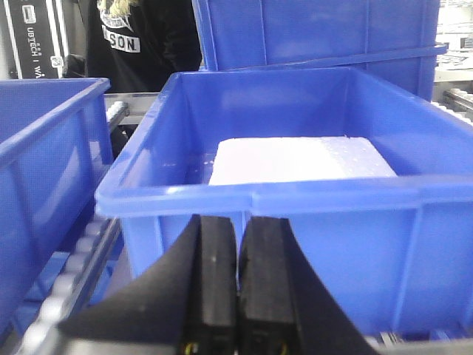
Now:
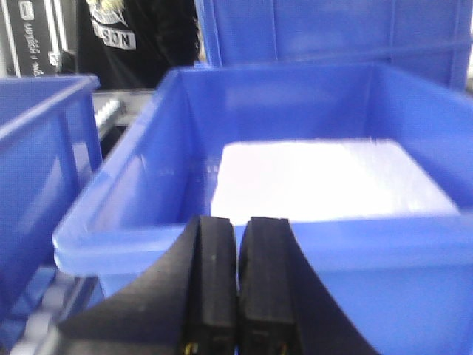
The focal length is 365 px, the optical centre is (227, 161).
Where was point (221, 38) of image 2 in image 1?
[217, 46]
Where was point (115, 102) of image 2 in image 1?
[119, 102]
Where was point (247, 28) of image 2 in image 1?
[239, 37]
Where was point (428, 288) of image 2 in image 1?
[361, 231]
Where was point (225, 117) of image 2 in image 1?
[221, 115]
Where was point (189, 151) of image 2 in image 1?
[188, 145]
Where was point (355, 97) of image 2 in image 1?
[335, 98]
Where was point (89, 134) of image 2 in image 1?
[101, 131]
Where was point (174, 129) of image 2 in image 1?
[176, 124]
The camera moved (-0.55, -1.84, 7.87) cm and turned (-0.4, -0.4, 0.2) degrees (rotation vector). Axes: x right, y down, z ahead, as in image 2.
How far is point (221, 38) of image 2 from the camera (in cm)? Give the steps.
Match in image 1: (217, 46)
Lens distortion: small
With the camera's turn undone = (217, 46) rotated by (0.4, 0.4, -0.2) degrees = (219, 43)
Parallax in y = 43 - 38 = 5 px, too small to triangulate
Depth ≈ 59.3 cm
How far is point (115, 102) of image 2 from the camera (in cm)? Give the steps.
Match in image 1: (119, 102)
Lens distortion: small
With the camera's turn undone = (119, 102) rotated by (0.4, 0.4, -0.2) degrees = (121, 100)
Parallax in x = 121 - 115 = 6 px, too small to triangulate
Depth ≈ 103.1 cm
